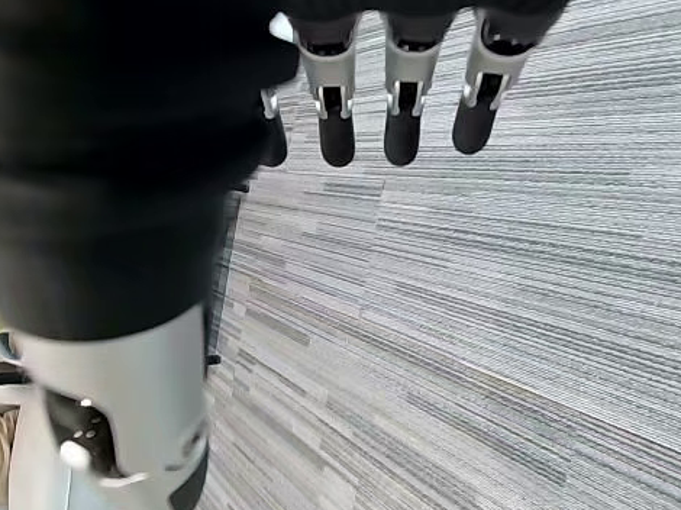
Query: which of the spot at (232, 306) and the spot at (276, 486) does the camera see from farther away
Result: Given the spot at (232, 306) and the spot at (276, 486), the farther one from the lens is the spot at (232, 306).
Query: distance camera the spot at (418, 435)
A rough figure will do.
Result: From the viewpoint of this photo, the spot at (418, 435) is 79 cm away.
Query: How much farther from the viewer is the spot at (625, 106) than the spot at (160, 386)? A rough figure will do.
Result: In this image, the spot at (625, 106) is behind the spot at (160, 386) by roughly 55 cm.
Query: What is the depth value of the spot at (429, 300)? A rough figure will do.
Result: The spot at (429, 300) sits 81 cm from the camera.
Query: Please give distance of the spot at (276, 486) from the spot at (625, 106). A rough figure will do.
Result: The spot at (276, 486) and the spot at (625, 106) are 101 cm apart.
Query: Tell me the distance from the viewpoint to the spot at (487, 436). A rough figure will do.
Result: The depth at the spot at (487, 436) is 70 cm.
Query: The spot at (232, 306) to the spot at (429, 300), how far? A rough figure will do.
Result: Going straight from the spot at (232, 306) to the spot at (429, 300) covers 68 cm.
